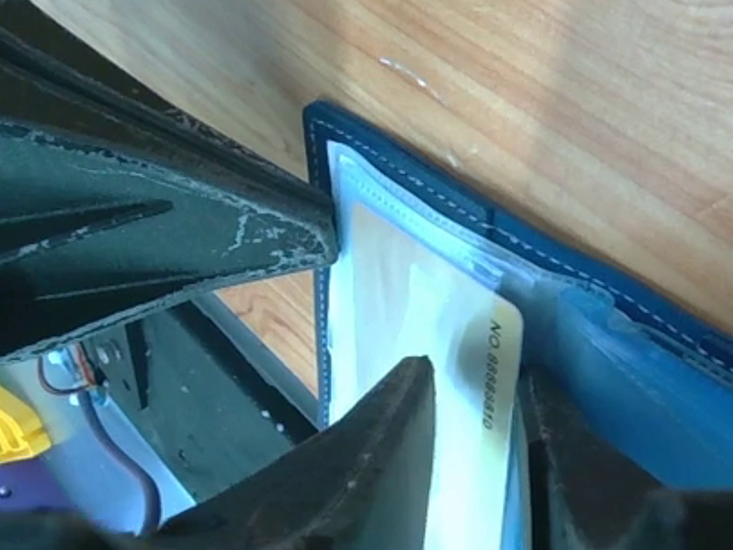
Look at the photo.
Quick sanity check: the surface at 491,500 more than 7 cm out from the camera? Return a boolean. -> True
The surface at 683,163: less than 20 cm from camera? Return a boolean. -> True
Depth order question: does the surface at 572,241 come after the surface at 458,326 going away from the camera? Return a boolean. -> False
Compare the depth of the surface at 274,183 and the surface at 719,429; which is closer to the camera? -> surface at 719,429
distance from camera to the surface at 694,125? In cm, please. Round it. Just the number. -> 10
